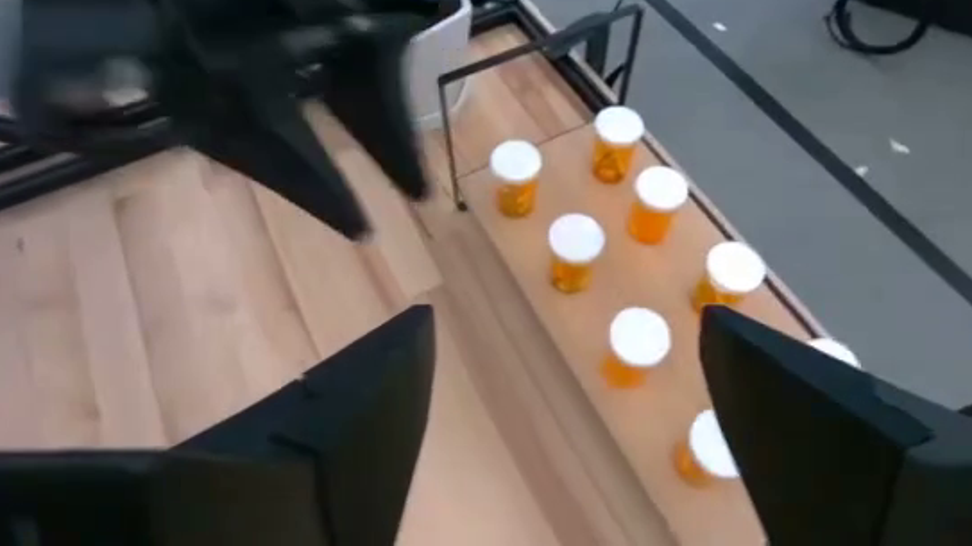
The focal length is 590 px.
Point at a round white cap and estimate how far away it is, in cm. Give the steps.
Position in the image: (736, 269)
Edges: (706, 267), (765, 267)
Size in pixels = 765 − 706 = 59 px
Actual size ≈ 4.7 cm
Distance = focal length × actual size / size in pixels = 590 × 4.7 / 59 = 47.0 cm
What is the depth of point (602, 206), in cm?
57.4
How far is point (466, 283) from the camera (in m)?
0.577
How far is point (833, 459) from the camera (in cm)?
7.0
